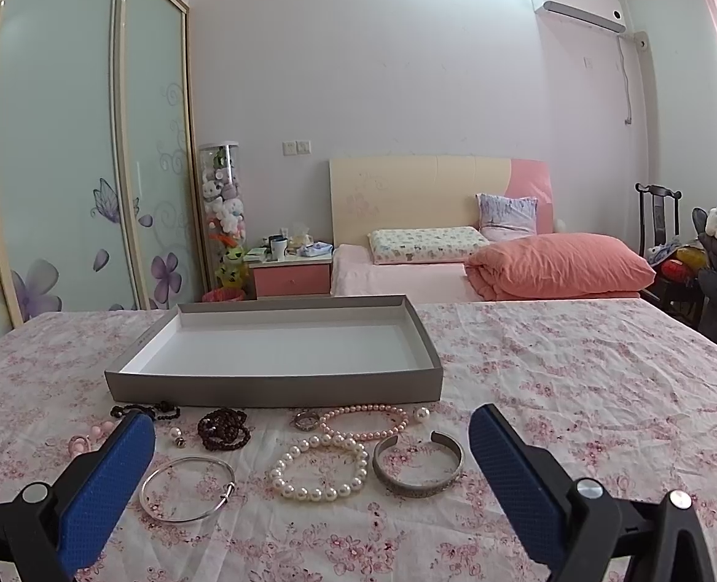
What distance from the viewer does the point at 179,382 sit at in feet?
1.009

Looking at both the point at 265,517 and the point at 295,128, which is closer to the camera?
the point at 265,517

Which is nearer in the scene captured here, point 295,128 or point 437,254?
point 437,254

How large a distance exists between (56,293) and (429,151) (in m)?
2.164

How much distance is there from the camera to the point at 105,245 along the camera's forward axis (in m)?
1.324

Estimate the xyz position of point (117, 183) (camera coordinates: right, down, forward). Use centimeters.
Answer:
(-105.6, -49.4, 138.9)

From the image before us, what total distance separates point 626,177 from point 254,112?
280.9 cm

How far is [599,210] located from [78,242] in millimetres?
3213

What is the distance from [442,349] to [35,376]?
1.691 ft

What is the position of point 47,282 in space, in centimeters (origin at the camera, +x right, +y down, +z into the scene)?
(-103.5, -3.9, 95.9)

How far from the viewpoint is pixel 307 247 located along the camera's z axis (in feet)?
7.299

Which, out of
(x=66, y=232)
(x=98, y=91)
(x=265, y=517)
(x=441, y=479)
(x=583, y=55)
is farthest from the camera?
(x=583, y=55)

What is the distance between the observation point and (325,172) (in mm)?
2302

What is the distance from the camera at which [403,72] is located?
2132mm

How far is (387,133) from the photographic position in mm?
2246

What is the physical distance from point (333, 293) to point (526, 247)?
0.851 meters

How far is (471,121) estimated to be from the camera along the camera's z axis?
87.95 inches

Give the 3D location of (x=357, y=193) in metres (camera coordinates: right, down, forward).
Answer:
(0.000, -0.595, 2.273)

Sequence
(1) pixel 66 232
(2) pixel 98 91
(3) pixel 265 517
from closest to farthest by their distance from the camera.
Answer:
(3) pixel 265 517 → (1) pixel 66 232 → (2) pixel 98 91

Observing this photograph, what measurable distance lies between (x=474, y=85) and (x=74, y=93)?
2.259 metres

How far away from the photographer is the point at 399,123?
2228mm

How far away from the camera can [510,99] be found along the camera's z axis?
7.185 ft

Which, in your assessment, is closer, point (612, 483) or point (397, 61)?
point (612, 483)
